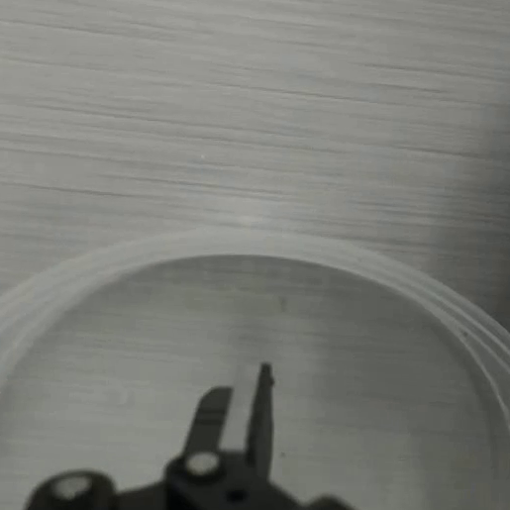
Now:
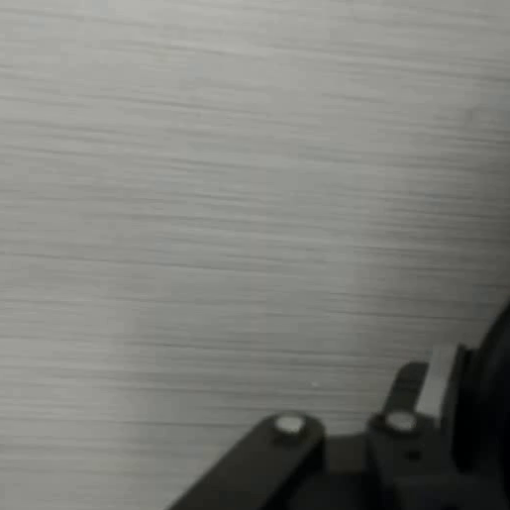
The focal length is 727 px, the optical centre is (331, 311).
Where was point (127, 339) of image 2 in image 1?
[23, 99]
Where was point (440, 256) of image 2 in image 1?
[321, 31]
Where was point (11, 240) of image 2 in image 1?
out of view
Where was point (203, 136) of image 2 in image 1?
out of view
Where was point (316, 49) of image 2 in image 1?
out of view
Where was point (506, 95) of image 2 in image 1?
out of view
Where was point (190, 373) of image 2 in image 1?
[84, 139]
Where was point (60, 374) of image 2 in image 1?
out of view
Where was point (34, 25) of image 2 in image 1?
out of view
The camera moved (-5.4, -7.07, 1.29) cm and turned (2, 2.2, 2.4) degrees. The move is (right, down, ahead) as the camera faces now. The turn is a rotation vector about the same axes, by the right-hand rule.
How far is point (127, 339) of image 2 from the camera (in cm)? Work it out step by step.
In image 1: (23, 99)
Lens distortion: small
With the camera's turn undone = (23, 99) rotated by (-2, -2.2, -2.4) degrees = (-16, 137)
Parallax in y = 137 - 339 = -202 px
Pixels from centre = 137 - 311 = -174 px
Depth = (focal length * move down - pixels from centre * move ahead) / parallax = (727 * (-7.07) - (-174) * 1.29) / (-202) = (-5139.89 - (-224.46)) / (-202) = -4915.43 / (-202) = 24.3 cm
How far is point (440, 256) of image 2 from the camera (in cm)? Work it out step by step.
In image 1: (321, 31)
Lens distortion: small
With the camera's turn undone = (321, 31) rotated by (-2, -2.2, -2.4) degrees = (282, 61)
Parallax in y = 61 - 256 = -195 px
Pixels from centre = 61 - 311 = -250 px
Depth = (focal length * move down - pixels from centre * move ahead) / parallax = (727 * (-7.07) - (-250) * 1.29) / (-195) = (-5139.89 - (-322.5)) / (-195) = -4817.39 / (-195) = 24.7 cm
